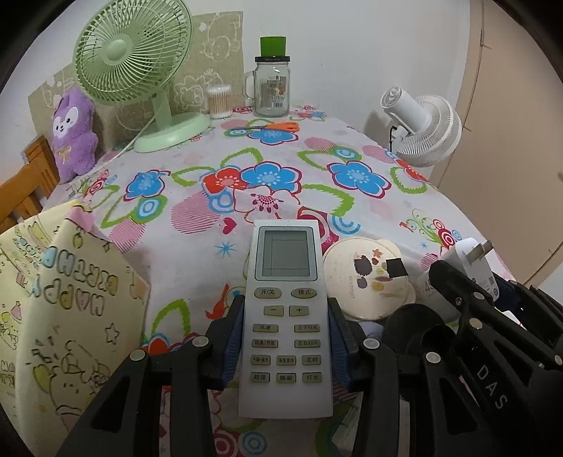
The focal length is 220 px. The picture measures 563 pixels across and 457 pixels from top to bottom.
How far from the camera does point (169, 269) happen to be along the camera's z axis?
163 mm

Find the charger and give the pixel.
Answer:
[475,262]

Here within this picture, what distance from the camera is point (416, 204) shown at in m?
0.226

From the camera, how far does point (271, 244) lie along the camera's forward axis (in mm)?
130

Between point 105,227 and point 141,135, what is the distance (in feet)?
0.837

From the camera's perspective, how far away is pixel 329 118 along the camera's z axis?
41.0 centimetres

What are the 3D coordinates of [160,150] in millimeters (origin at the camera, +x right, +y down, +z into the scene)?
(-219, -170, 315)

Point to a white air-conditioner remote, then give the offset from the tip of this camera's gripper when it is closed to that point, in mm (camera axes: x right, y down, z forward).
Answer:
[286, 316], offset (2, 1, -27)

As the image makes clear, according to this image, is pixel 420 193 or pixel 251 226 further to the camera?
pixel 420 193

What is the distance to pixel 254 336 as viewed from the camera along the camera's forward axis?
0.097m

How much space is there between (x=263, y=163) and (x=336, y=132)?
181 millimetres

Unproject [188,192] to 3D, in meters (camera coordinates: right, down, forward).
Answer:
(-0.111, -0.061, 0.229)

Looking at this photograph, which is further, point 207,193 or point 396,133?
point 396,133

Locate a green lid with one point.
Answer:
(273, 46)

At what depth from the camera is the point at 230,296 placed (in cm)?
15.1

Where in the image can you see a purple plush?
(74, 137)

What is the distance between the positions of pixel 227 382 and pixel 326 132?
392 millimetres

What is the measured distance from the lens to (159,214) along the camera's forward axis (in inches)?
8.12

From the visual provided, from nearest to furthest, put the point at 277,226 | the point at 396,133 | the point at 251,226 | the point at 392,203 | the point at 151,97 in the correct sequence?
the point at 277,226 → the point at 251,226 → the point at 392,203 → the point at 151,97 → the point at 396,133

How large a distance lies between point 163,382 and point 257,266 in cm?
7.9

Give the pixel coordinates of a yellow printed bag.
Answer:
[63,309]

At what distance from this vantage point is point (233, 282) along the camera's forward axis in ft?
0.520

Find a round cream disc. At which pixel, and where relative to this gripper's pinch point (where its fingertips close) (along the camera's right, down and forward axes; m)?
(366, 278), offset (0.062, -0.010, 0.022)
